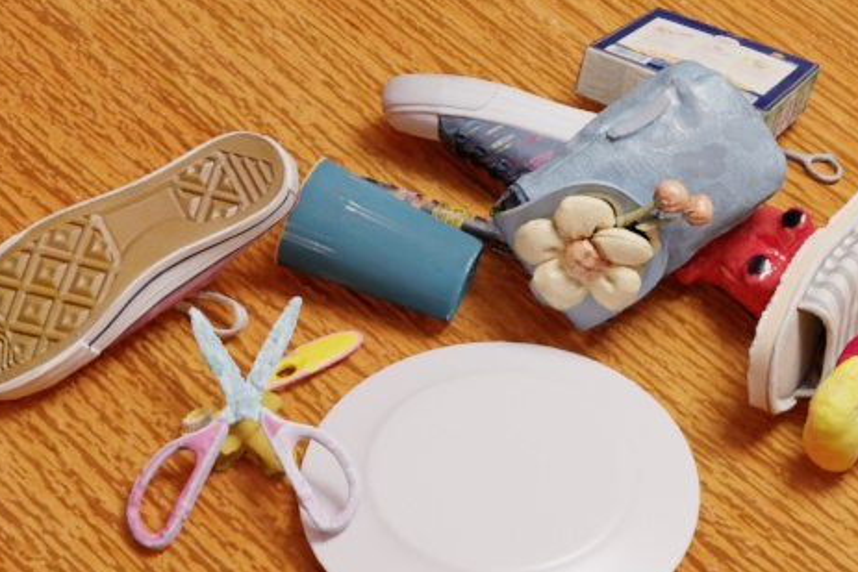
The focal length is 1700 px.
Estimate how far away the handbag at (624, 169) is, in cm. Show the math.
Edge pixels: (511, 241), (725, 77)
True span across the line of sight ~ 17.8 cm
Apparent span = sqrt((725 - 511)**2 + (241 - 77)**2) = 270 px
Depth = focal length * true span / apparent span = 1700 * 17.8 / 270 = 112.1 cm
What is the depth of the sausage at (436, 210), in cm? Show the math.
Edge pixels: (370, 177), (512, 256)
True span across the line of sight ~ 11.3 cm
Apparent span = sqrt((512 - 370)**2 + (256 - 177)**2) = 162 px
Depth = focal length * true span / apparent span = 1700 * 11.3 / 162 = 118.6 cm
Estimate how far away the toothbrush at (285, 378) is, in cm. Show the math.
Edge pixels: (183, 426), (362, 334)
True span across the line of sight ~ 12.7 cm
Apparent span = sqrt((362 - 183)**2 + (426 - 334)**2) = 201 px
Depth = focal length * true span / apparent span = 1700 * 12.7 / 201 = 107.4 cm
